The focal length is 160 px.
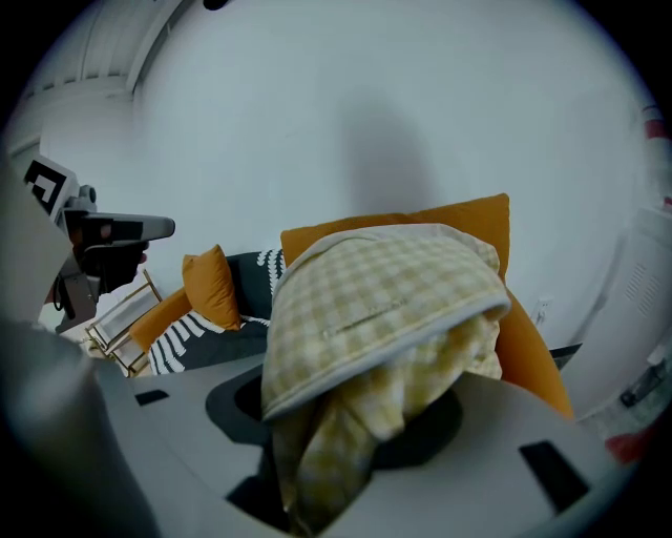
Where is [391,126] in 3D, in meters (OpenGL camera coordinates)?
(0.129, 0.334, -0.287)

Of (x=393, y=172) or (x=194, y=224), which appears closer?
(x=393, y=172)

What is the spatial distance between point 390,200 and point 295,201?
0.276 m

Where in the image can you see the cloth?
(379, 305)

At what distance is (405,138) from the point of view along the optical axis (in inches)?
11.37

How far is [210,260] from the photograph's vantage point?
0.534 m

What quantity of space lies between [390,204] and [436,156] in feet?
0.529

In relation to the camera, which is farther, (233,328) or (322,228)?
(233,328)

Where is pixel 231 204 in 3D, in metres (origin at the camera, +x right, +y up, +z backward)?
(-0.439, 0.271, -0.571)

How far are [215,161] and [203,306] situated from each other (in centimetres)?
65.7

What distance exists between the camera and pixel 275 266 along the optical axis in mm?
551

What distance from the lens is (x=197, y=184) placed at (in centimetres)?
60.7

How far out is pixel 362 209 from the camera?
396 millimetres

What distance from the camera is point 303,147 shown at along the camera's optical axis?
0.378 m

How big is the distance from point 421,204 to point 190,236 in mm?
1219

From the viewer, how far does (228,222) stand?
0.618m

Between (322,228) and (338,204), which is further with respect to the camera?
(338,204)

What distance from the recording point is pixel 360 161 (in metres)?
0.348
